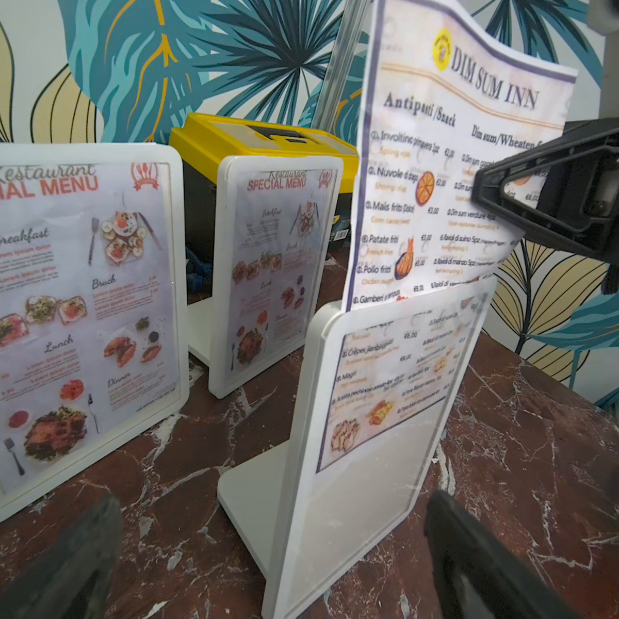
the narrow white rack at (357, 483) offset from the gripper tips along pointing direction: 9.1 centimeters
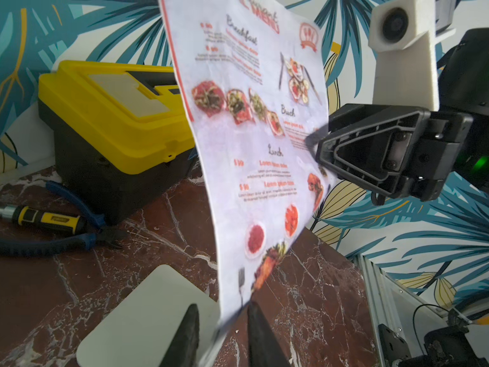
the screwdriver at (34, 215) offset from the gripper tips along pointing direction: 17.9 centimeters
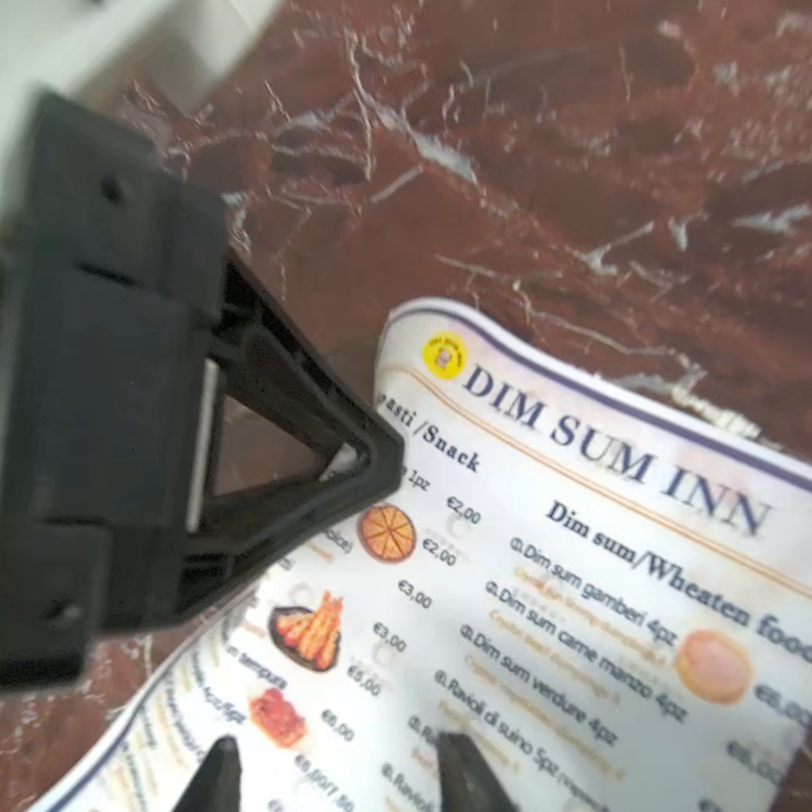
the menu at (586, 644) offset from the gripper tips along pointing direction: 3.7 centimeters
